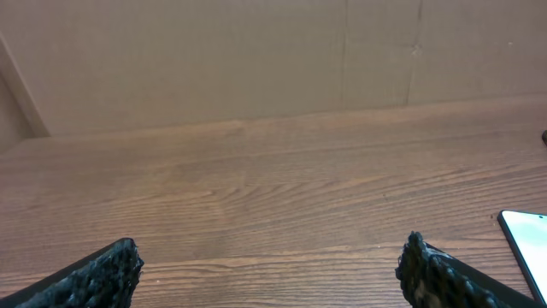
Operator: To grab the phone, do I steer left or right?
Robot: Right, as far as I can tell.
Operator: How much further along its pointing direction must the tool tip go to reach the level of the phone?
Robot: Approx. 15.7 cm.
